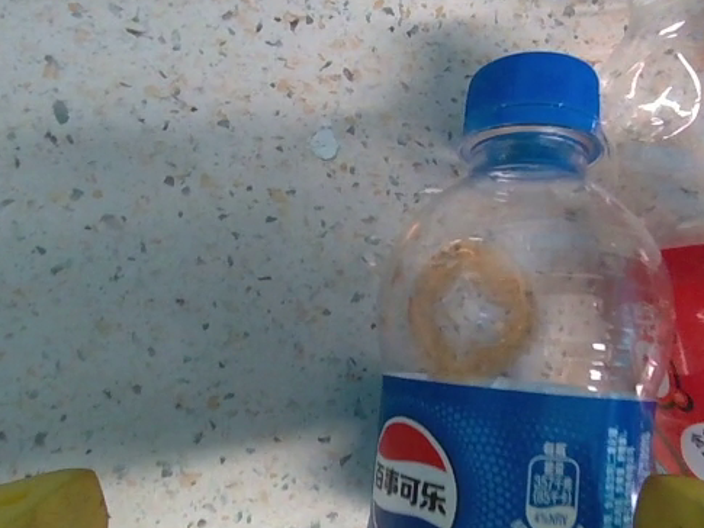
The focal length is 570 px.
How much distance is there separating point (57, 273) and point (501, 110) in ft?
0.35

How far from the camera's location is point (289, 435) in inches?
5.54

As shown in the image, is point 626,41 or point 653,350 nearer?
point 653,350

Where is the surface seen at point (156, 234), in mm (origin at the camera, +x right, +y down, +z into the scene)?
(-48, -7, 139)

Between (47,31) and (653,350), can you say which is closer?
(653,350)

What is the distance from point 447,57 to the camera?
0.16 meters

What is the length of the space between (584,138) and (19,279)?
132 mm

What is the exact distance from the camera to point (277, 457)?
140mm

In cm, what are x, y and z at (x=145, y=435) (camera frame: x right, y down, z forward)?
(-5.0, 4.2, 13.4)

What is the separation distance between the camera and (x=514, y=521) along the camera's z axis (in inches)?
3.62

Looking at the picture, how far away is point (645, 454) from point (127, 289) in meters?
0.12

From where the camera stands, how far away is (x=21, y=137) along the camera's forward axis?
0.14 meters

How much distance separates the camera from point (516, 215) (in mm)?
115

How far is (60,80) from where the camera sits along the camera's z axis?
0.451 ft

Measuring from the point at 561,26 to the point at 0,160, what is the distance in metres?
0.15

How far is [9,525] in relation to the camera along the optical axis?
7.1 cm

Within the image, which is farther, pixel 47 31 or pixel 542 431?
pixel 47 31

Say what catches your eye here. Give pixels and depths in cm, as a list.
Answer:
- table [113, 238]: 13.7 cm
- bottle [518, 328]: 10.2 cm
